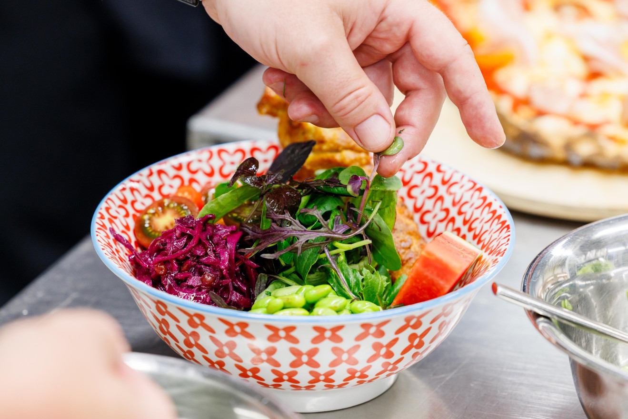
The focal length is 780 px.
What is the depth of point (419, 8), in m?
0.418
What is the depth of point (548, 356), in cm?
43.4
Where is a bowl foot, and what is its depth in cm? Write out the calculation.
Location: (332, 396)
Opposite edges: (263, 390), (396, 380)
Size in the image = sqrt((396 - 263)^2 + (390 - 380)^2) = 133 px
True size ≈ 6.5 cm
Depth = focal length * true size / size in the image = 780 * 6.5 / 133 = 38.1 cm
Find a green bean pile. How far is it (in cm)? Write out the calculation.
Location: (309, 301)
Opposite edges: (255, 300), (380, 308)
Size in the image = sqrt((380 - 255)^2 + (308 - 300)^2) = 125 px
True size ≈ 5.8 cm
Depth = focal length * true size / size in the image = 780 * 5.8 / 125 = 36.2 cm
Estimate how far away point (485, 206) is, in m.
0.426
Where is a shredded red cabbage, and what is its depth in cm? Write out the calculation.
Location: (196, 263)
Opposite edges: (109, 230), (255, 279)
Size in the image = sqrt((255 - 109)^2 + (279 - 230)^2) = 154 px
True size ≈ 8.0 cm
Depth = focal length * true size / size in the image = 780 * 8.0 / 154 = 40.5 cm
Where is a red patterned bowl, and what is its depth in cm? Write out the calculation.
Location: (299, 339)
Opposite edges: (101, 257), (474, 292)
Size in the image = sqrt((474 - 101)^2 + (292 - 257)^2) = 375 px
True size ≈ 17.3 cm
Depth = focal length * true size / size in the image = 780 * 17.3 / 375 = 36.0 cm
